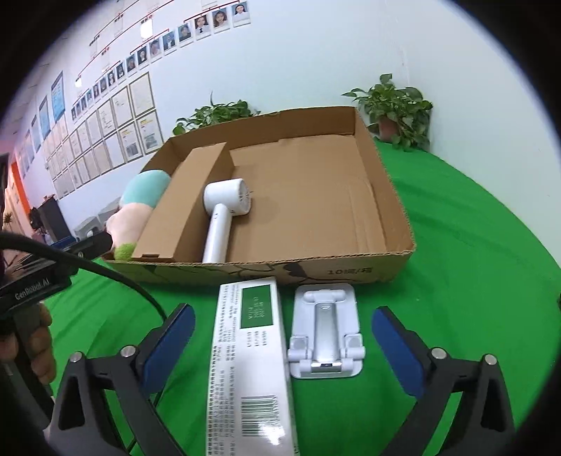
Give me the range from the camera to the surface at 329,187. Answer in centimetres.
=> ~32.9 centimetres
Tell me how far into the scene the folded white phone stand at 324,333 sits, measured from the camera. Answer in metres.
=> ~0.175 metres
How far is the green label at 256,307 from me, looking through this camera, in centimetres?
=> ~18.8 centimetres
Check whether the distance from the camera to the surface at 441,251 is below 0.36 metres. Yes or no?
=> yes
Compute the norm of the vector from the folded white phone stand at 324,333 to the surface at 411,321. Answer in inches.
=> ~4.0 inches
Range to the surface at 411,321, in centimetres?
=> ~18.7 centimetres
